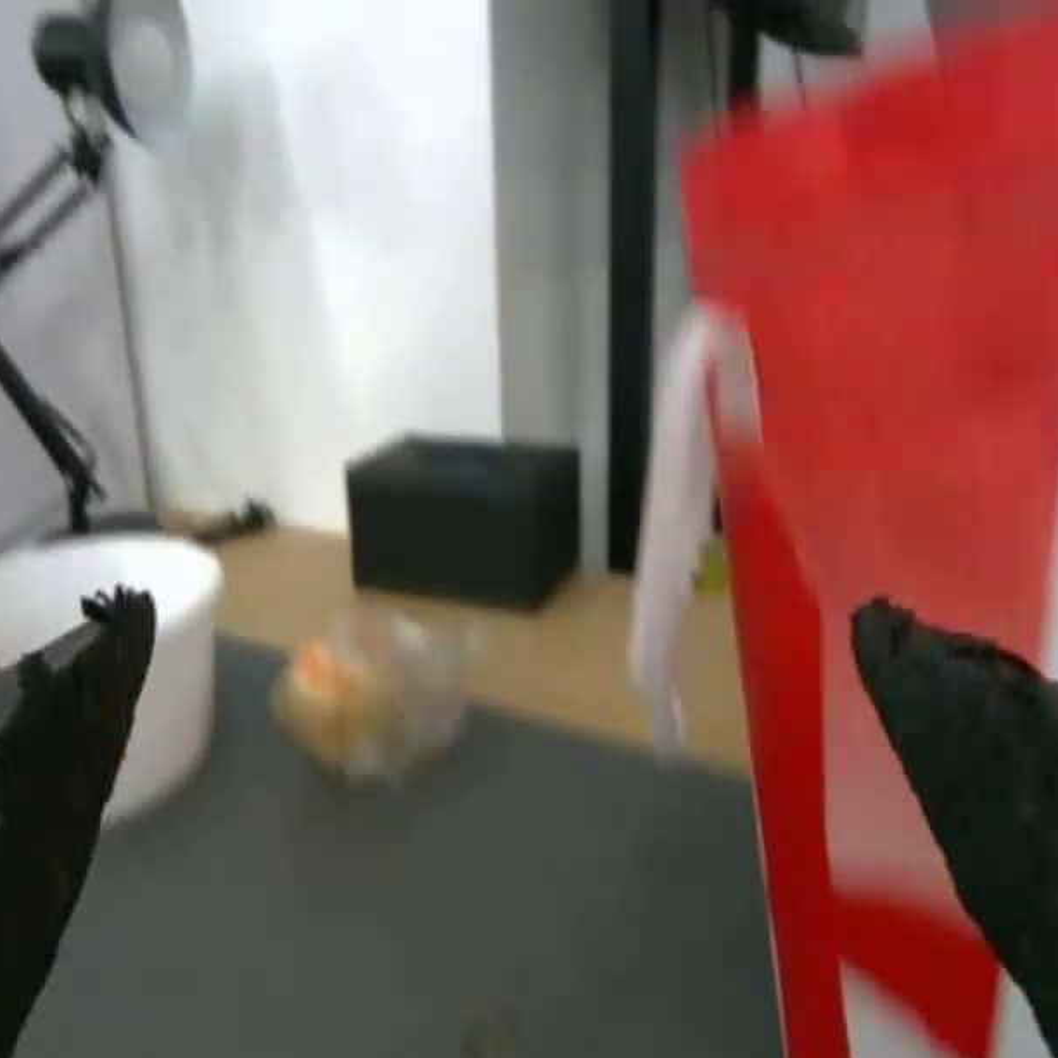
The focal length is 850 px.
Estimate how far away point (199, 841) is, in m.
0.551
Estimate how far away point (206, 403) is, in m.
1.082
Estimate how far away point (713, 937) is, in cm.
45.4
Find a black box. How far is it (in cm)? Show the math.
Location: (469, 521)
Edge pixels: (350, 512), (577, 530)
Span in the image = √((577 − 350)² + (530 − 512)²) = 228 px
Real span ≈ 22.3 cm
Distance from the camera = focal length × real span / span in the image = 850 × 22.3 / 228 = 83.1 cm
